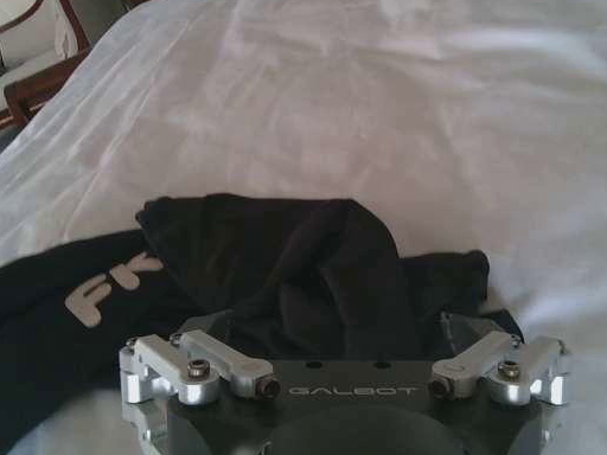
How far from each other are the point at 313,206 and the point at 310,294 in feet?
0.37

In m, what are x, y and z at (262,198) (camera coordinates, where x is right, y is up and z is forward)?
(-0.037, 0.027, 0.424)

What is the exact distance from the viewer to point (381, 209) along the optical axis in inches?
13.98

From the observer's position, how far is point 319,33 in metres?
0.64

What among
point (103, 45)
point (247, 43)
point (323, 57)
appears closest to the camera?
point (323, 57)

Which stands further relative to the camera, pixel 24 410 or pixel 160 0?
pixel 160 0

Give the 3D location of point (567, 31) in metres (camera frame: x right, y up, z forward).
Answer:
(0.240, 0.179, 0.408)

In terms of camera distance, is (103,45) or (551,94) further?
(103,45)

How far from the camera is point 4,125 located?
367.8cm

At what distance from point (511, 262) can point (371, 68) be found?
323mm

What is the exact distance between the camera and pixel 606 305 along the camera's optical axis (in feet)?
0.74

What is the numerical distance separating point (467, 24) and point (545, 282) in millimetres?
344

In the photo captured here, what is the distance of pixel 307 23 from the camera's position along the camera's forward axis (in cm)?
69.4

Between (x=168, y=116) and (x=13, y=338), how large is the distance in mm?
380

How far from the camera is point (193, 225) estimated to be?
1.252 ft

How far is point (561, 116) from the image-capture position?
1.115 feet

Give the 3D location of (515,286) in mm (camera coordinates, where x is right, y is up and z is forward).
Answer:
(118, -33, 256)

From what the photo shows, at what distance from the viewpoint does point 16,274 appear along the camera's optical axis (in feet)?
1.19

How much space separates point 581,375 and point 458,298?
65 mm

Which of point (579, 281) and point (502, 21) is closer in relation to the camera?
point (579, 281)

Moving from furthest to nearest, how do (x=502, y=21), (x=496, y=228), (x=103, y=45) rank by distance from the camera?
(x=103, y=45) → (x=502, y=21) → (x=496, y=228)

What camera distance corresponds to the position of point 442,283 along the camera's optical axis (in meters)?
0.25

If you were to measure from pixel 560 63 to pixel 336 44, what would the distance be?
29.3 centimetres
